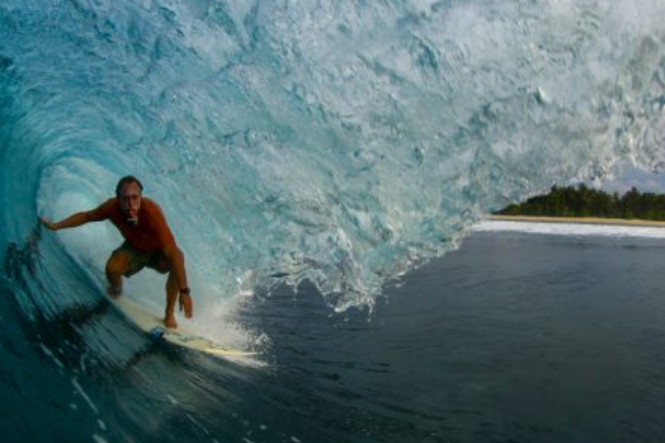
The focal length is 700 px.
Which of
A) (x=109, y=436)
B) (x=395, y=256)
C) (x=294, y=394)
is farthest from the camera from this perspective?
(x=395, y=256)

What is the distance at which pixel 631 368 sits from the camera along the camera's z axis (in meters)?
6.30

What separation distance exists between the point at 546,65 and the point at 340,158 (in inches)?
64.0

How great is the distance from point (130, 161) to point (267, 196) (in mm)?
2204

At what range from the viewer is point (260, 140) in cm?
566

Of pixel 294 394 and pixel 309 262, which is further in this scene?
pixel 309 262

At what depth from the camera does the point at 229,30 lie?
5008 mm

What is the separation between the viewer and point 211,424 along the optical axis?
386cm

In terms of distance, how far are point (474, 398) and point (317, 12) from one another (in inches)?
115

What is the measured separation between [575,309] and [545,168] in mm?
4751

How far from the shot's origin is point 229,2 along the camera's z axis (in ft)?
15.7

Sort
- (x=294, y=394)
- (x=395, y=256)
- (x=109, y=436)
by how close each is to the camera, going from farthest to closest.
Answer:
(x=395, y=256) > (x=294, y=394) > (x=109, y=436)

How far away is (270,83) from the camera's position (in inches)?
207

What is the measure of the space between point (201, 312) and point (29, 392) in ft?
12.2

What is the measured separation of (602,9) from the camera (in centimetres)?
443

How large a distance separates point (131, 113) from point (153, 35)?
1.35 m

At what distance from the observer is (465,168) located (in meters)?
5.31

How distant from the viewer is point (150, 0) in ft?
16.6

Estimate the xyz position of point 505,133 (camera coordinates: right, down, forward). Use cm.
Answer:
(125, -64, 508)

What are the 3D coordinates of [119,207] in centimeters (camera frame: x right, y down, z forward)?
(-157, -11, 506)

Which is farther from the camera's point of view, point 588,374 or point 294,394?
point 588,374

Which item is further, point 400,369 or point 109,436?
point 400,369

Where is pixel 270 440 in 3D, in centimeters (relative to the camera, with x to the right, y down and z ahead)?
(-34, 119, 380)
